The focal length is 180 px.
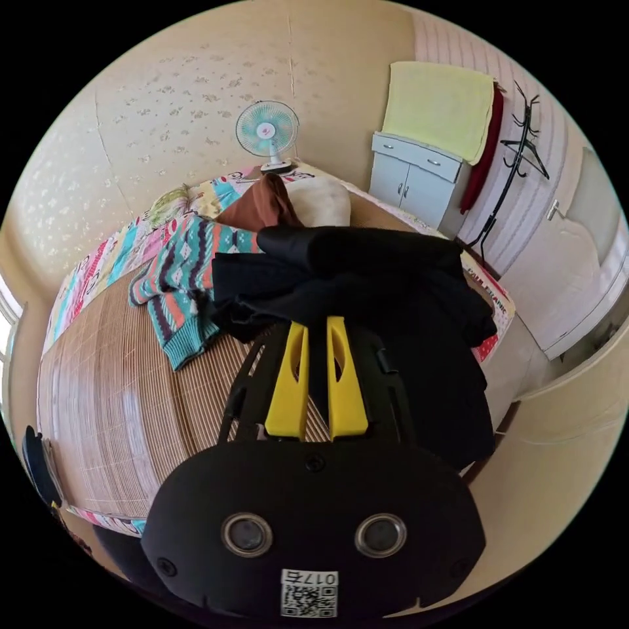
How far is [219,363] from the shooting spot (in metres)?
0.306

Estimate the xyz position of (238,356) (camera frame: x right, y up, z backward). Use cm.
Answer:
(-13.3, -6.6, -31.3)

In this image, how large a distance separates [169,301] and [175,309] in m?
0.035

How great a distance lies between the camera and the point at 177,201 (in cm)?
68.3

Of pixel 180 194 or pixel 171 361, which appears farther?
pixel 180 194

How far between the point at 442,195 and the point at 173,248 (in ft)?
4.562

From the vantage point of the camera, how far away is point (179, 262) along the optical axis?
333 millimetres

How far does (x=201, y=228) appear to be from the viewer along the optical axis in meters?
0.328

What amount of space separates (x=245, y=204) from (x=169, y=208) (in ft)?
2.531

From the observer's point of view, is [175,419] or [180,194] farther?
[180,194]

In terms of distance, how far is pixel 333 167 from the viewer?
3.759ft

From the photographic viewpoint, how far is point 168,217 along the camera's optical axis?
652 millimetres

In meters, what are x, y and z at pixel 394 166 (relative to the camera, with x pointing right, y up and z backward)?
(0.611, 1.145, -0.991)

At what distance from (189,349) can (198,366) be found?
0.125 ft

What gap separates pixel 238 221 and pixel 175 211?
2.271ft

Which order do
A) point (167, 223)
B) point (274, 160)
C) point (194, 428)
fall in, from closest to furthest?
point (194, 428) → point (167, 223) → point (274, 160)

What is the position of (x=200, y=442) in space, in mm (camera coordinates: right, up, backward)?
(-188, -205, -234)

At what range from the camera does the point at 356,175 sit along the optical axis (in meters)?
1.266

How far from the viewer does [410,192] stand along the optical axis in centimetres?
101.4

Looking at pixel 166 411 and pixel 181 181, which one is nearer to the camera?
pixel 166 411

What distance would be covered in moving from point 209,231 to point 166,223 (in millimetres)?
643

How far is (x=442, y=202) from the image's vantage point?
0.845 m

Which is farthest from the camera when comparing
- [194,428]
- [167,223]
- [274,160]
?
[274,160]
